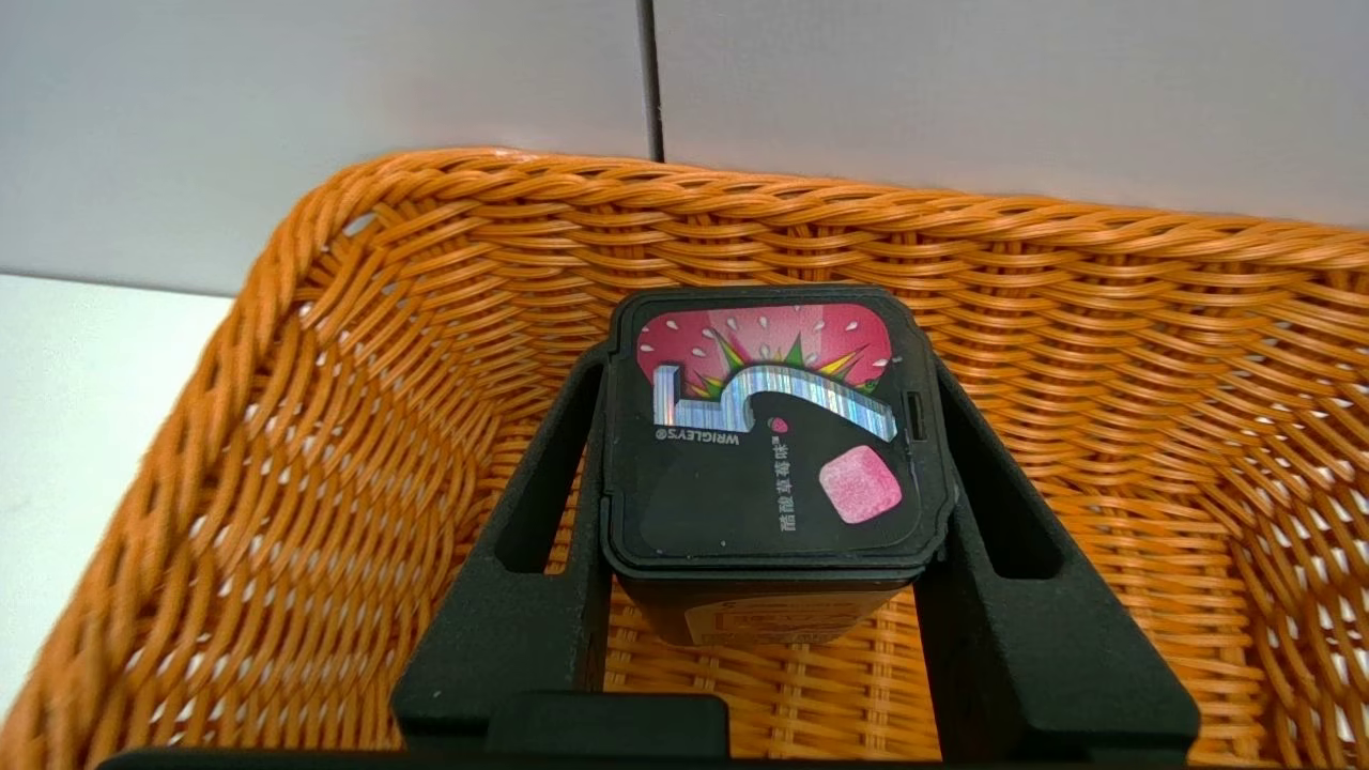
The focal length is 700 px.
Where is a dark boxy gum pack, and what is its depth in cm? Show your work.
Position in the image: (782, 477)
Edges: (605, 469), (949, 460)
Apparent size = sqrt((949 - 605)**2 + (469 - 460)**2) = 344 px
Actual size ~ 4.9 cm
Distance = focal length * actual size / apparent size = 700 * 4.9 / 344 = 10.0 cm
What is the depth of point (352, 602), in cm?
17.4
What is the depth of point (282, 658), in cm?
15.4
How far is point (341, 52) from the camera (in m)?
0.161
